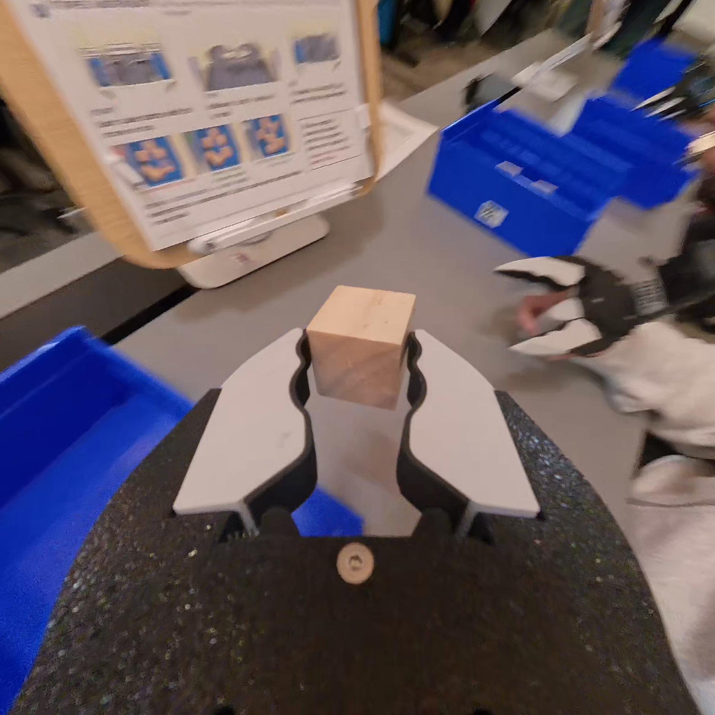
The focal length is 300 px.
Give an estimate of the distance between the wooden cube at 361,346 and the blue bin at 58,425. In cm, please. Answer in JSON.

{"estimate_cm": 32.1}

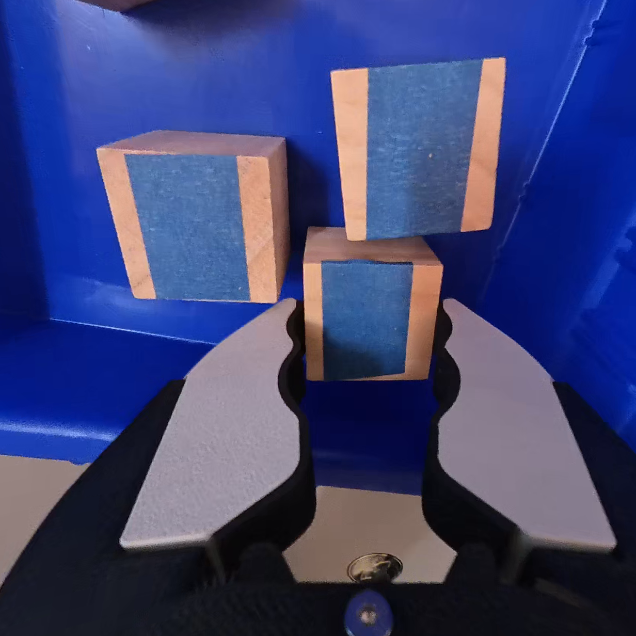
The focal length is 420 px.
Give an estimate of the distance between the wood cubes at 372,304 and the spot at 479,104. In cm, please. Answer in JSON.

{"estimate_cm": 5.6}

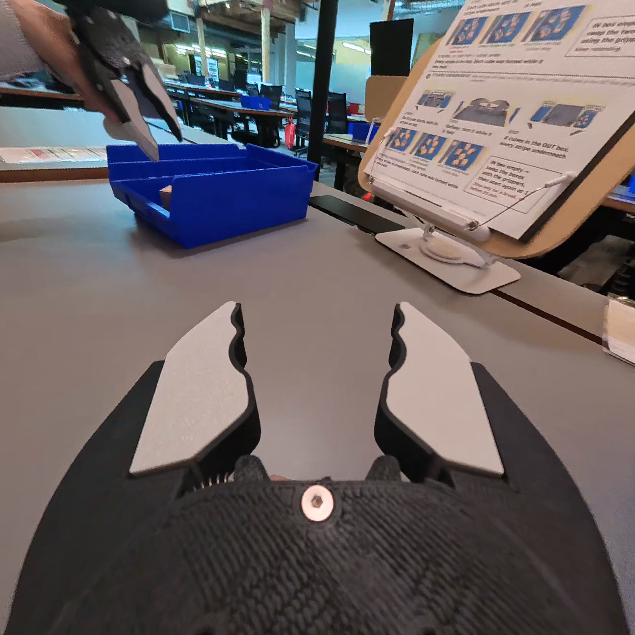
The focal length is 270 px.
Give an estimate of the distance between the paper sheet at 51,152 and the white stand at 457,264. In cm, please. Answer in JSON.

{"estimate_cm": 98.1}

